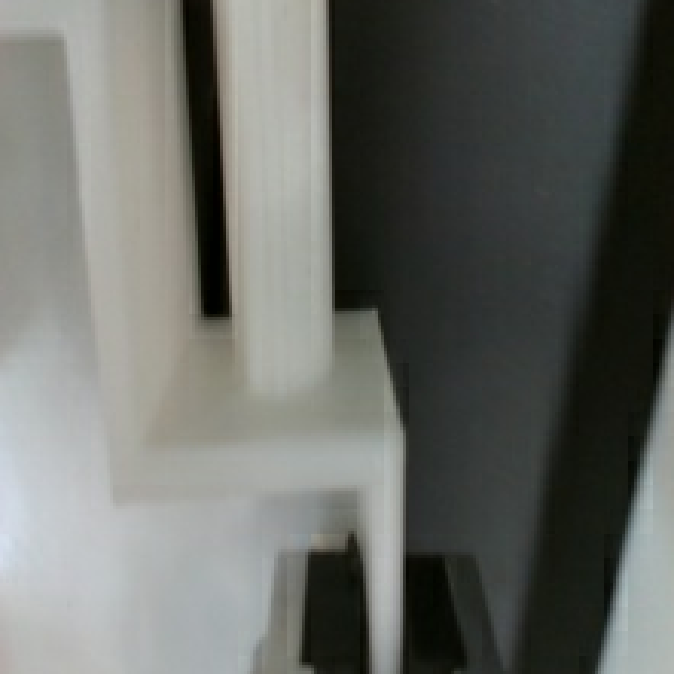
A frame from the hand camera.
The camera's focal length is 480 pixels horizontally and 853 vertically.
Query: What depth would a depth sensor at the camera report for pixel column 593, row 492? Answer in centimetres. Use a full sentence.
Result: From where the picture was taken, pixel column 593, row 492 is about 11.5 cm away.
Query: What depth would a depth sensor at the camera report for pixel column 440, row 416? Answer in centimetres. Use a full sentence.
Result: From where the picture was taken, pixel column 440, row 416 is about 10.9 cm away.
Query: What depth would a depth sensor at the camera report for pixel column 465, row 123? Answer in centimetres. Use a full sentence.
Result: From where the picture was taken, pixel column 465, row 123 is about 9.8 cm away.
